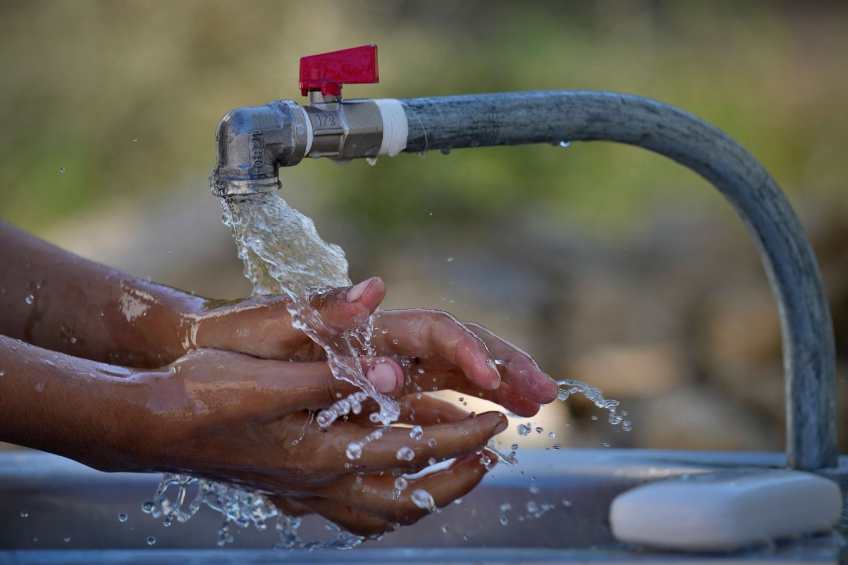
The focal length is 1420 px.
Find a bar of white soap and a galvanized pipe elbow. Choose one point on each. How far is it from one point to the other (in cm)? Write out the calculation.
Bar of white soap: at (725, 510), depth ≈ 55.8 cm
Galvanized pipe elbow: at (258, 146), depth ≈ 53.2 cm
Difference across the image ≈ 22.9 cm
Depth difference = 55.8 - 53.2 = 2.6 cm
Straight-line distance = √(difference across the image² + depth difference²) = √(22.9² + 2.6²) = 23.0 cm
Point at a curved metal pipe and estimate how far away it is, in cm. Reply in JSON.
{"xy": [719, 172], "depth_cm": 61.2}
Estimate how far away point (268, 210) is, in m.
0.549
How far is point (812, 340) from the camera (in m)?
0.630
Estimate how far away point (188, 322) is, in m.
0.625
